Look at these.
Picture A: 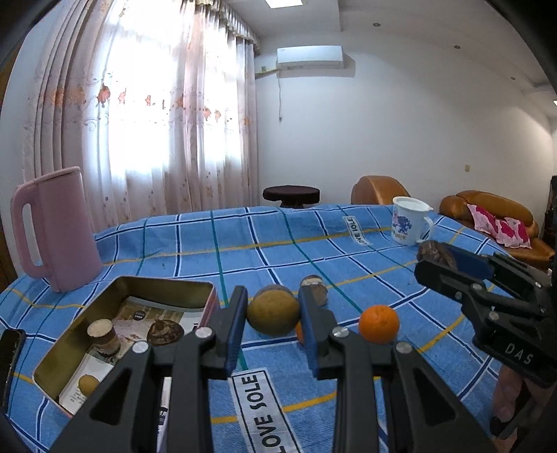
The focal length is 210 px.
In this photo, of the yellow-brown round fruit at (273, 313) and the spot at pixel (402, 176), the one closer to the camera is the yellow-brown round fruit at (273, 313).
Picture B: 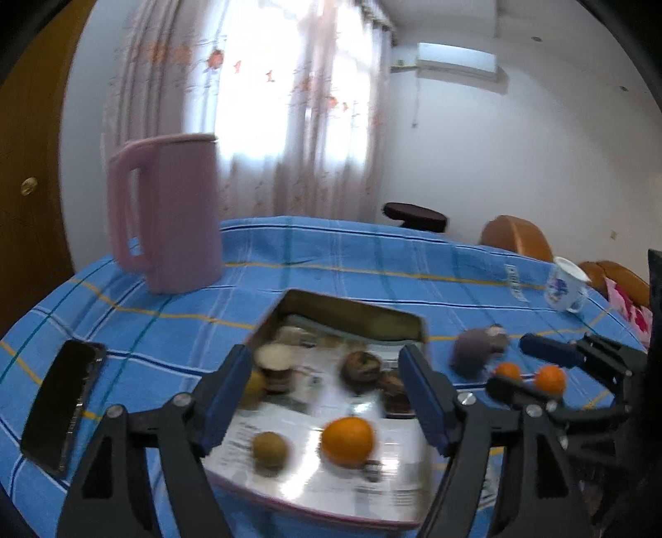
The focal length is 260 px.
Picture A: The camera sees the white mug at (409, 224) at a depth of 0.41m.
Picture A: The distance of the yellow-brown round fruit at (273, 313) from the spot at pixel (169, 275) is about 0.28m.
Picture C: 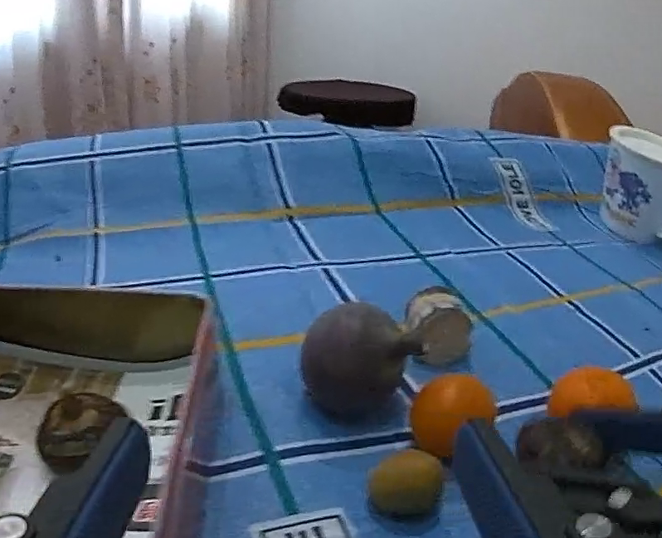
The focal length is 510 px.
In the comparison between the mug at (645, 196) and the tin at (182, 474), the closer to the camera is the tin.
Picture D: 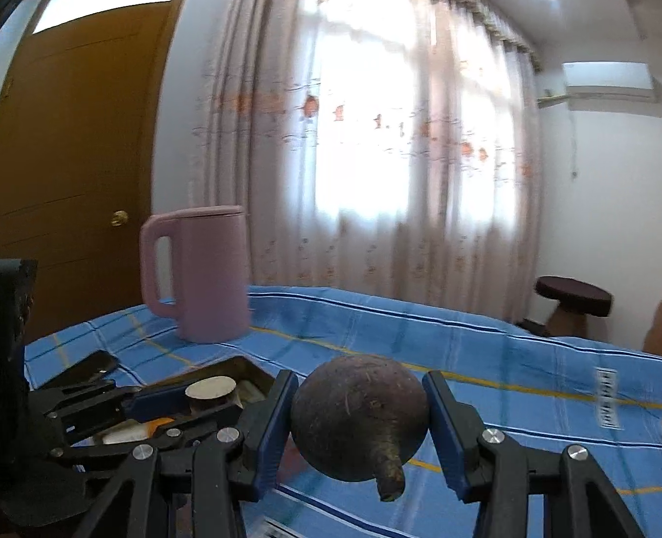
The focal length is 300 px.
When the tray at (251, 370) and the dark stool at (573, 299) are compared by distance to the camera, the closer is the tray.
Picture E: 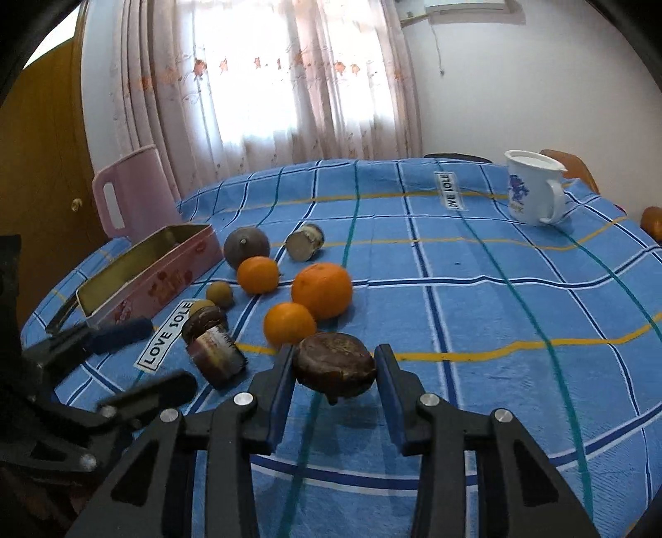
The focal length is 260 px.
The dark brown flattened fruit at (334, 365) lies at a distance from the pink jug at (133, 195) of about 0.56m.
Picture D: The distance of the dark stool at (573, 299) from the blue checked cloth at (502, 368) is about 1.70m.
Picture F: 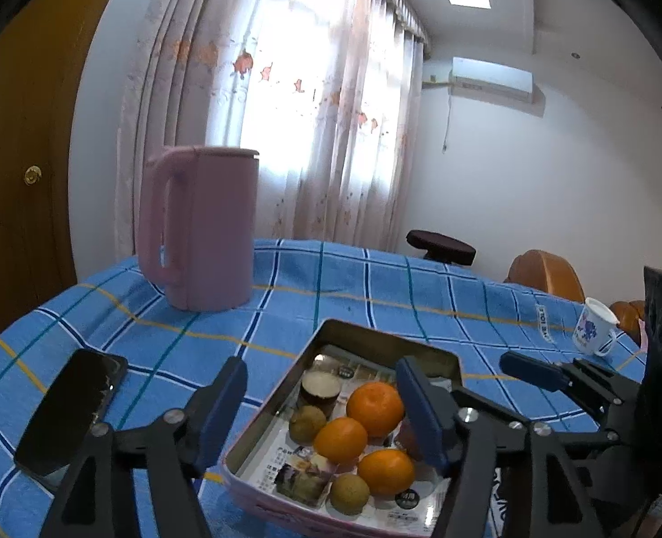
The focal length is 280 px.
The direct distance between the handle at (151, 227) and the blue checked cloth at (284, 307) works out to 0.21m.
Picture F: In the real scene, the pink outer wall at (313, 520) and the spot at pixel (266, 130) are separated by 1.26m, point to point.
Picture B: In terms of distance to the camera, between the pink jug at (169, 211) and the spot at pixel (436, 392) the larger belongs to the pink jug at (169, 211).
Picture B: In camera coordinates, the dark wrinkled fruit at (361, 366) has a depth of 0.20m.
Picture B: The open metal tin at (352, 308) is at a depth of 0.26m.
